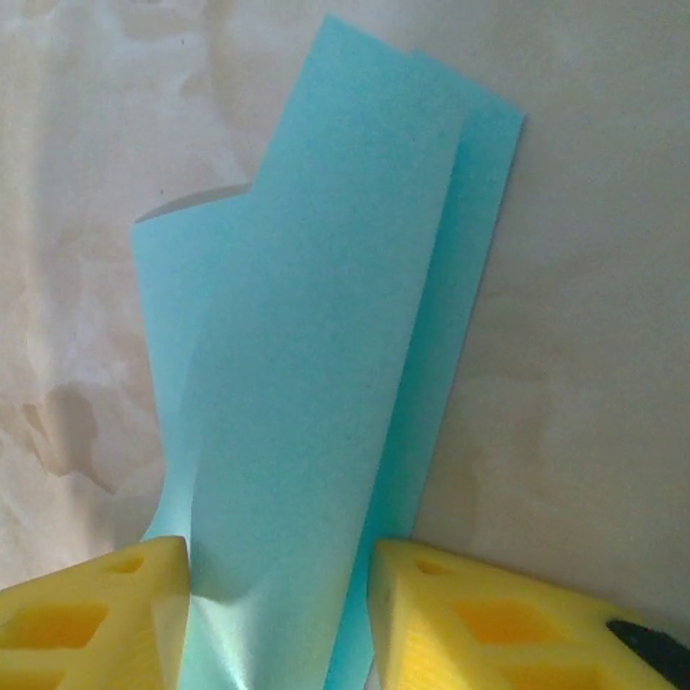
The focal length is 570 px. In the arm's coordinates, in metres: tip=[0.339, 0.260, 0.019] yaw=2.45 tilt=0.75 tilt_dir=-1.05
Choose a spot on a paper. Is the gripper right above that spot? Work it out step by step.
Paper: at (281, 291)
Spot straight below the gripper: (290, 562)
Offset right in the image ≈ -0.004 m
Offset up in the image ≈ 0.044 m
Image right, in the arm's axes = (cos(yaw), sin(yaw)) = (cos(2.45), sin(2.45)) = (-0.770, 0.638)
Image up, in the arm's axes = (-sin(yaw), cos(yaw)) = (-0.638, -0.770)
Move = offset right · image right + offset up · image up = -0.004 · (-0.770, 0.638) + 0.044 · (-0.638, -0.770) = (-0.025, -0.036) m
Goal = tip + move = (0.339, 0.260) + (-0.025, -0.036) = (0.314, 0.224) m
Length of the move = √((-0.025)² + (-0.036)²) = 0.044 m
Lined up (within 0.02 m)? 0.044 ≥ 0.02, so no
